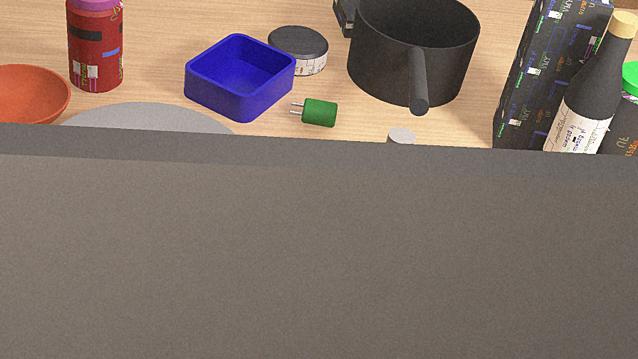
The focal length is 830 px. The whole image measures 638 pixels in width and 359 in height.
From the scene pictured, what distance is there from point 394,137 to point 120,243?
0.559 metres

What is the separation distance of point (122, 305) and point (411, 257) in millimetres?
134

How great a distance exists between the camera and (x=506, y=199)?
359 millimetres

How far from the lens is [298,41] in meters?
1.135

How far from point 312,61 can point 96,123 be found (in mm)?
309

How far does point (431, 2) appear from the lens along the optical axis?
1189 millimetres

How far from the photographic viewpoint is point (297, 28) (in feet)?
3.809

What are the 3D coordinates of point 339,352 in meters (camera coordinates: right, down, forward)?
(0.010, 0.088, 0.418)

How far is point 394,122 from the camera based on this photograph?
108.4 centimetres

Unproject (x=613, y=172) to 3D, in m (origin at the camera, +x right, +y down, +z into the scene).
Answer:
(0.130, -0.003, 0.366)

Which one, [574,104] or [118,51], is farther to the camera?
[118,51]

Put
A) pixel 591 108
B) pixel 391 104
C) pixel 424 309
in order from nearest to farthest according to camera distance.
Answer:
pixel 424 309, pixel 591 108, pixel 391 104

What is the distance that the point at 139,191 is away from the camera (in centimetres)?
33.5

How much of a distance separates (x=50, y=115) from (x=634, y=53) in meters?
0.910

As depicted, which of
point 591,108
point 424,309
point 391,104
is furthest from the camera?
point 391,104

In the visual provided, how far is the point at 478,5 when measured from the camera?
137.7cm

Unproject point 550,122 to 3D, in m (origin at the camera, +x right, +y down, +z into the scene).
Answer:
(0.288, -0.071, 1.030)

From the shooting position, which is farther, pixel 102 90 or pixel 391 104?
pixel 391 104

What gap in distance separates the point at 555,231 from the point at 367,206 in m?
0.091

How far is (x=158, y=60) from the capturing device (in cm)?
111.3

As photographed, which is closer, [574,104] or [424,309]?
[424,309]

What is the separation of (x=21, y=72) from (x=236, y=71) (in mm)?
273

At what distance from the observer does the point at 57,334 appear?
0.386 m
